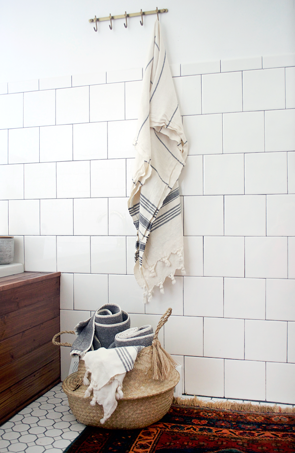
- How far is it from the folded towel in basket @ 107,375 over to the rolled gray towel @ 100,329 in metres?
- About 0.20 metres.
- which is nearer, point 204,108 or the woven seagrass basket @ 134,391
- The woven seagrass basket @ 134,391.
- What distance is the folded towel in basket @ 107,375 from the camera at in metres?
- About 1.42 metres.
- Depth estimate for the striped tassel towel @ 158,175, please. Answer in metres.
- About 1.69 metres.
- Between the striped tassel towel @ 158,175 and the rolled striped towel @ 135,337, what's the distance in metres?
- About 0.60 metres.
